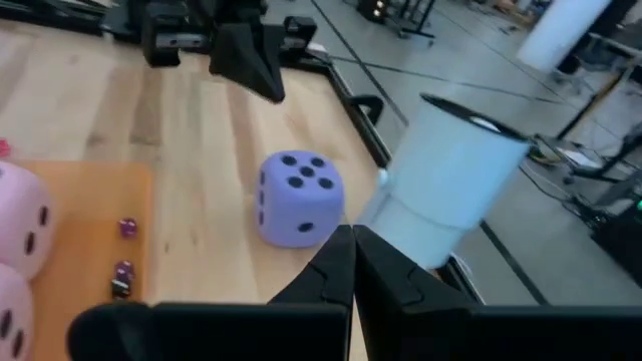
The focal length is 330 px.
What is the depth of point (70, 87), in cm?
44.5
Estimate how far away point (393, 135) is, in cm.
236.1
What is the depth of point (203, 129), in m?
0.468
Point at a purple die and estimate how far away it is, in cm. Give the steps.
Location: (299, 187)
Edges: (299, 150), (299, 247)
Size in pixels = 247 - 150 = 97 px
True size ~ 10.6 cm
Depth = focal length * true size / size in pixels = 330 * 10.6 / 97 = 36.1 cm
